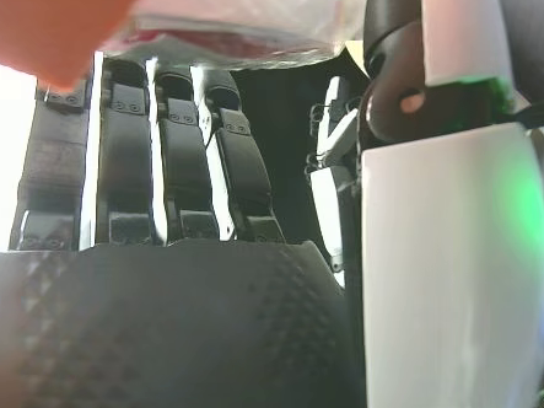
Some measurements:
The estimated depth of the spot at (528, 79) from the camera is 20.9 centimetres.
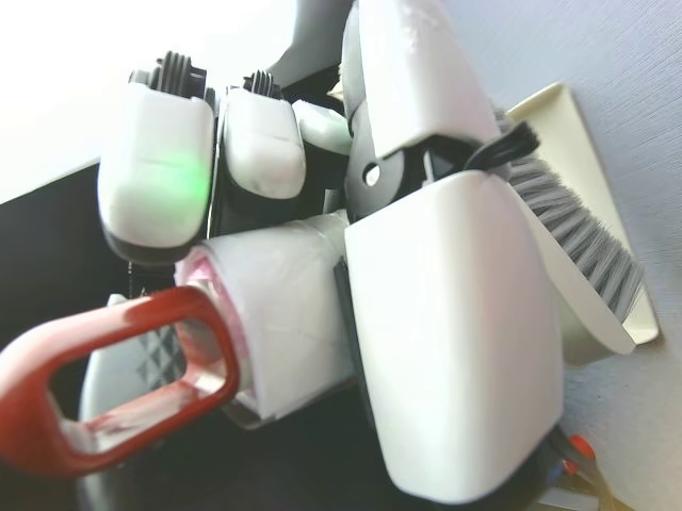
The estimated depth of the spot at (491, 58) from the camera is 24.6 centimetres.
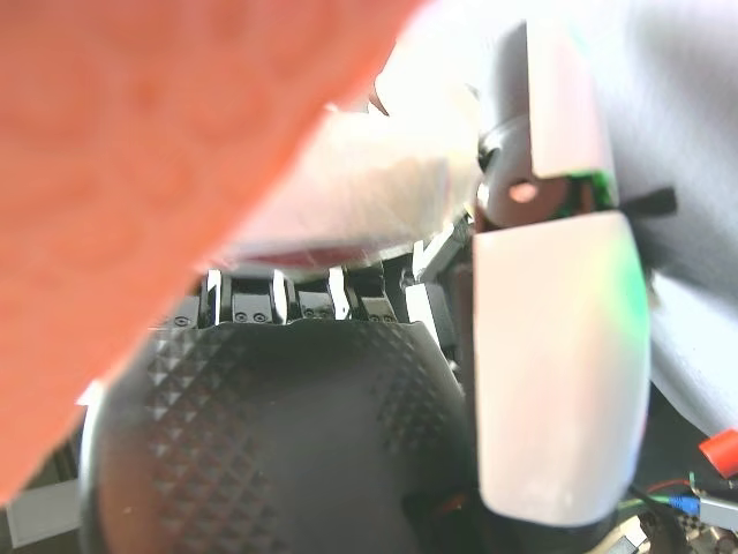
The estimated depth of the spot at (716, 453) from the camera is 29.5 centimetres.
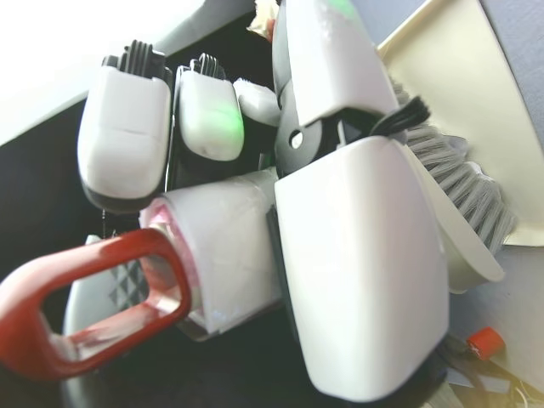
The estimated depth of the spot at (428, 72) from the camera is 21.2 centimetres.
